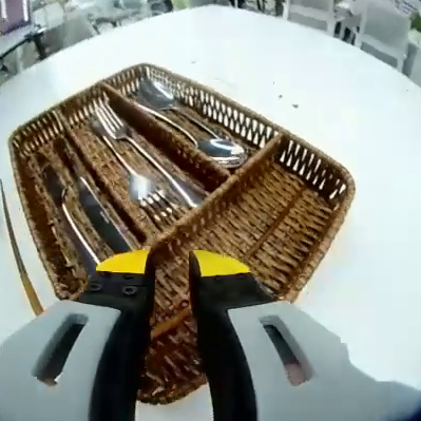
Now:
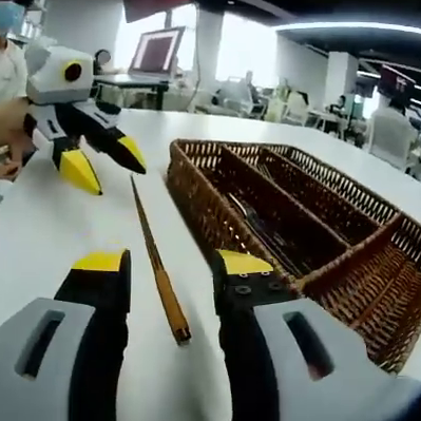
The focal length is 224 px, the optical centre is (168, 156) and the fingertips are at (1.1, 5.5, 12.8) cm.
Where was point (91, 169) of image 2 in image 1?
out of view
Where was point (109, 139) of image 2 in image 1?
out of view
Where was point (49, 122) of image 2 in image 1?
out of view
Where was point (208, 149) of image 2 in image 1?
[44, 122]
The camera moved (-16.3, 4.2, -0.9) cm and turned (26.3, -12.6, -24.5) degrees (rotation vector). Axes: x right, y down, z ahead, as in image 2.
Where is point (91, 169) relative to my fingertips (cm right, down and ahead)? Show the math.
In image 1: out of view, so can't triangulate
Depth ≈ 18.5 cm
Right of the camera ≈ -6.7 cm
Down from the camera ≈ 1.1 cm
From the fingertips = (right, down, depth) - fingertips = (-6.7, 1.1, 18.5) - (1.1, 5.5, 12.8) = (-7.8, -4.4, 5.7) cm
Would the fingertips close on that exact spot? no
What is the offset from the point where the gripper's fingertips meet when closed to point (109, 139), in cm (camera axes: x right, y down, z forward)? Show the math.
In image 1: out of view, so can't triangulate
Depth ≈ 23.7 cm
Right of the camera ≈ -6.5 cm
Down from the camera ≈ -1.8 cm
From the fingertips = (right, down, depth) - fingertips = (-6.5, -1.8, 23.7) - (1.1, 5.5, 12.8) = (-7.6, -7.3, 10.9) cm
Would the fingertips close on that exact spot? no
